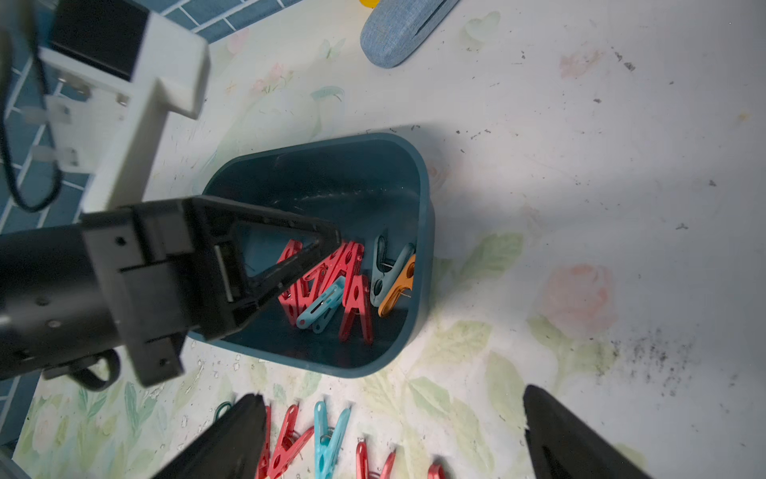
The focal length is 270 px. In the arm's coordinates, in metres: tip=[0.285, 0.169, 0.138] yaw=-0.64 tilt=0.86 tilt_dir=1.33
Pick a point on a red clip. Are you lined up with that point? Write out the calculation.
Red clip: at (360, 463)
Where the gripper would land if lowered straight down: (455, 369)
Offset right in the picture ≈ -0.077 m
Offset up in the picture ≈ -0.066 m
Picture right, in the arm's axes = (cos(yaw), sin(yaw)) = (cos(-0.64), sin(-0.64)) = (0.802, -0.597)
Picture up, in the arm's axes = (-sin(yaw), cos(yaw)) = (0.597, 0.802)
Move = offset right × picture right + offset up × picture up = -0.077 × (0.802, -0.597) + (-0.066) × (0.597, 0.802) = (-0.101, -0.007) m
Target = tip + move = (0.285, 0.169) + (-0.101, -0.007) = (0.184, 0.162) m
Distance to move = √((-0.101)² + (-0.007)²) = 0.101 m
Lined up (within 0.02 m)? 0.101 ≥ 0.02, so no
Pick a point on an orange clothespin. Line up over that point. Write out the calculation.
Orange clothespin: at (402, 283)
Where the gripper would land if lowered straight down: (455, 369)
Offset right in the picture ≈ -0.036 m
Offset up in the picture ≈ 0.062 m
Picture right, in the arm's axes = (cos(yaw), sin(yaw)) = (cos(-0.64), sin(-0.64)) = (0.802, -0.597)
Picture up, in the arm's axes = (-sin(yaw), cos(yaw)) = (0.597, 0.802)
Move = offset right × picture right + offset up × picture up = -0.036 × (0.802, -0.597) + 0.062 × (0.597, 0.802) = (0.008, 0.071) m
Target = tip + move = (0.285, 0.169) + (0.008, 0.071) = (0.293, 0.240) m
Distance to move = √(0.008² + 0.071²) = 0.071 m
Lined up before moving (within 0.02 m)? 0.071 ≥ 0.02, so no
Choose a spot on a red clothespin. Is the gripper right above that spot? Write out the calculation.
Red clothespin: at (288, 446)
Where the gripper would land if lowered straight down: (455, 369)
Offset right in the picture ≈ -0.152 m
Offset up in the picture ≈ -0.066 m
Picture right, in the arm's axes = (cos(yaw), sin(yaw)) = (cos(-0.64), sin(-0.64)) = (0.802, -0.597)
Picture up, in the arm's axes = (-sin(yaw), cos(yaw)) = (0.597, 0.802)
Move = offset right × picture right + offset up × picture up = -0.152 × (0.802, -0.597) + (-0.066) × (0.597, 0.802) = (-0.161, 0.038) m
Target = tip + move = (0.285, 0.169) + (-0.161, 0.038) = (0.124, 0.207) m
Distance to move = √((-0.161)² + 0.038²) = 0.165 m
Lined up (within 0.02 m)? 0.165 ≥ 0.02, so no
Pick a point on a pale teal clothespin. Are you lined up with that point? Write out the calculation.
Pale teal clothespin: at (328, 440)
Where the gripper would land if lowered straight down: (455, 369)
Offset right in the picture ≈ -0.109 m
Offset up in the picture ≈ -0.056 m
Picture right, in the arm's axes = (cos(yaw), sin(yaw)) = (cos(-0.64), sin(-0.64)) = (0.802, -0.597)
Picture up, in the arm's axes = (-sin(yaw), cos(yaw)) = (0.597, 0.802)
Move = offset right × picture right + offset up × picture up = -0.109 × (0.802, -0.597) + (-0.056) × (0.597, 0.802) = (-0.121, 0.020) m
Target = tip + move = (0.285, 0.169) + (-0.121, 0.020) = (0.164, 0.189) m
Distance to move = √((-0.121)² + 0.020²) = 0.123 m
Lined up (within 0.02 m)? 0.123 ≥ 0.02, so no
